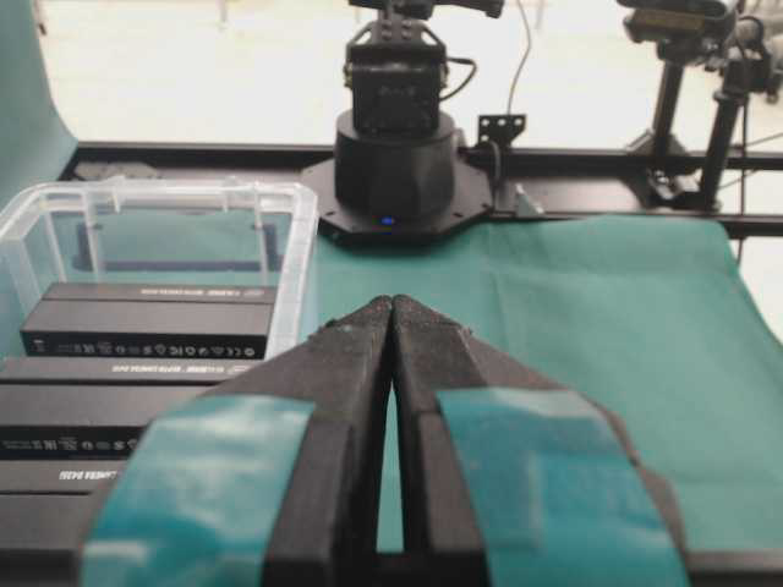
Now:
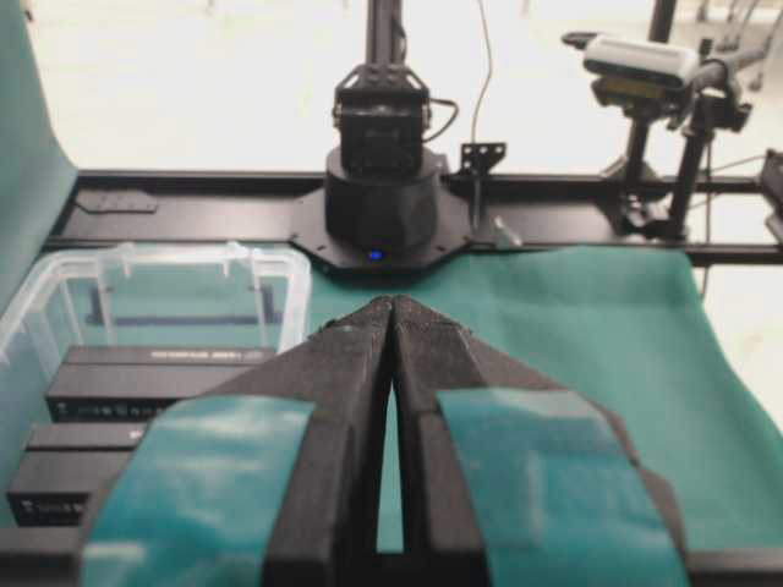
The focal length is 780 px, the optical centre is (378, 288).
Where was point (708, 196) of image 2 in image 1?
[743, 173]
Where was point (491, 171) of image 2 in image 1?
[510, 145]
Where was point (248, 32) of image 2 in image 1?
[261, 48]
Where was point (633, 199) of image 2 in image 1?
[660, 175]
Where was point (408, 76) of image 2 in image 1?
[423, 33]
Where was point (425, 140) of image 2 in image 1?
[441, 98]
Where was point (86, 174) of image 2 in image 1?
[86, 145]
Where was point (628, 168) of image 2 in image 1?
[655, 141]
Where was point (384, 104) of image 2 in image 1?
[399, 61]
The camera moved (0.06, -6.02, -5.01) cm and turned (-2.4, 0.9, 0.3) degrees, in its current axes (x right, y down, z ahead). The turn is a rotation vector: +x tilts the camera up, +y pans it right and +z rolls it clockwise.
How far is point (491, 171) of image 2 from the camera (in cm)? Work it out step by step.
Same point in image 1: (510, 145)
Lens distortion: small
With the camera's turn undone = (510, 145) rotated by (2.4, -0.9, -0.3) degrees = (498, 111)
Shift in y = 111 - 171 = -60 px
Pixels from centre = 111 - 288 = -177 px
Depth = (focal length × move down - pixels from centre × move ahead) / shift = (780 × (-6.02) - (-177) × (-5.01)) / (-60) = (-4695.6 - 886.77) / (-60) = -5582.37 / (-60) = 93.0 cm
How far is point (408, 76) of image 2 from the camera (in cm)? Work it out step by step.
Same point in image 1: (423, 33)
Lens distortion: small
With the camera's turn undone = (423, 33) rotated by (2.4, -0.9, -0.3) degrees = (410, -4)
Shift in y = -4 - 76 = -80 px
Pixels from centre = -4 - 288 = -292 px
Depth = (focal length × move down - pixels from centre × move ahead) / shift = (780 × (-6.02) - (-292) × (-5.01)) / (-80) = (-4695.6 - 1462.92) / (-80) = -6158.52 / (-80) = 77.0 cm
